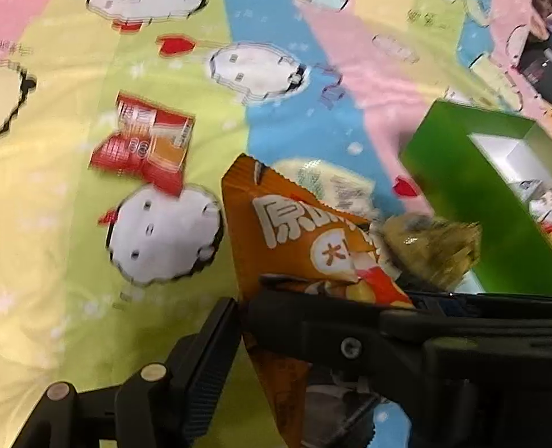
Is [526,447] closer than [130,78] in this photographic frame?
Yes

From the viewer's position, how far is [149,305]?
0.17 m

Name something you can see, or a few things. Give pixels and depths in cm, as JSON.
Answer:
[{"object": "green box", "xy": [484, 198], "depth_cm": 21.3}]

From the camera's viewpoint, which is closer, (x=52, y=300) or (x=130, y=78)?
(x=52, y=300)

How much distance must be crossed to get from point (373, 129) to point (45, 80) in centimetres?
30.3

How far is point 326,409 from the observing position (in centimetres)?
9.1

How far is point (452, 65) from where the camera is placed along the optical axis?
525mm

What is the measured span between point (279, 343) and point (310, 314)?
0.039 feet

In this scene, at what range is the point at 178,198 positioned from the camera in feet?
0.68

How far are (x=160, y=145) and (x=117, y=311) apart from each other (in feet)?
0.33

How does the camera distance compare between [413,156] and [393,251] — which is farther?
[413,156]

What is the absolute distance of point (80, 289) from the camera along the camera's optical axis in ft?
0.52

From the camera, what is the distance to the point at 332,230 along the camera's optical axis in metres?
0.10

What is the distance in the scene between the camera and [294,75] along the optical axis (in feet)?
1.07

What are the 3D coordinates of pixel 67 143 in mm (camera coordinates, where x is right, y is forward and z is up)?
(-146, 206, 53)

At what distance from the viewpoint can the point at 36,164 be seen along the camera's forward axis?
18.9 cm

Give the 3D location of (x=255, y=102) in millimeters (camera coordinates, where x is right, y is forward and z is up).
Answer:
(-19, 283, 102)

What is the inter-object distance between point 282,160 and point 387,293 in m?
0.17
